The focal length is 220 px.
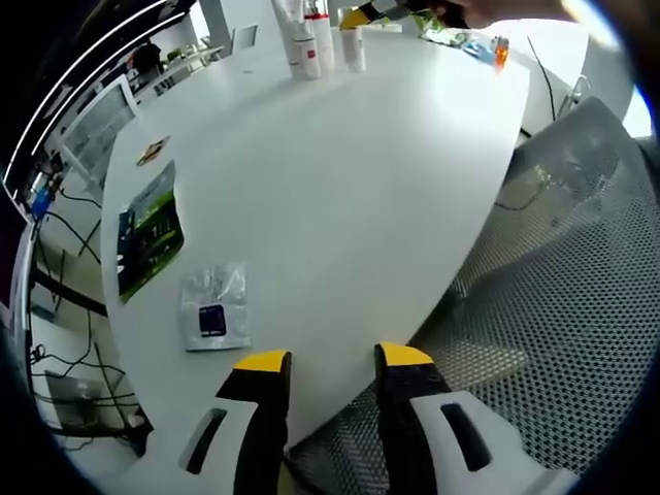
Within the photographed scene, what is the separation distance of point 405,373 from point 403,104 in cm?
29.9

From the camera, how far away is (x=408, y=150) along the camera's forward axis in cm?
19.2

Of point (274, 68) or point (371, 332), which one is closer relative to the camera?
point (371, 332)

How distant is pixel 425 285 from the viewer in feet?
0.44

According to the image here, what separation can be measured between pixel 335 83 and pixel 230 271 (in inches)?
12.78

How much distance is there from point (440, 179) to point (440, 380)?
0.536 ft

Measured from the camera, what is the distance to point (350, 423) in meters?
0.10

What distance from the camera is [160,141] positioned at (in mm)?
276

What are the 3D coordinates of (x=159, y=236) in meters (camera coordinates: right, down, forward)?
(-0.176, -0.011, 0.168)

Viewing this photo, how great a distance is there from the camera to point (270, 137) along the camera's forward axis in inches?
8.59

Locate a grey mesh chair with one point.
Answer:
(557, 340)

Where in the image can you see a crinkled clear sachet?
(213, 307)

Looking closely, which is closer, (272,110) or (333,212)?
(333,212)

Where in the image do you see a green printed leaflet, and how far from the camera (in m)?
[146,235], 0.170 m

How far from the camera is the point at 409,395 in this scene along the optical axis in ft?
0.21

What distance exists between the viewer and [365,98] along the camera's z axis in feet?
0.81

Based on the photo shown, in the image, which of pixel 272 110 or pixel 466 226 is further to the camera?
pixel 272 110

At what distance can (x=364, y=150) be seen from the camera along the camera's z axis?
0.20 m

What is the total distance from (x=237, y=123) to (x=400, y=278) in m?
0.28

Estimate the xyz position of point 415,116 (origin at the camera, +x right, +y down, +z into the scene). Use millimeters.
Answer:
(100, -163, 222)
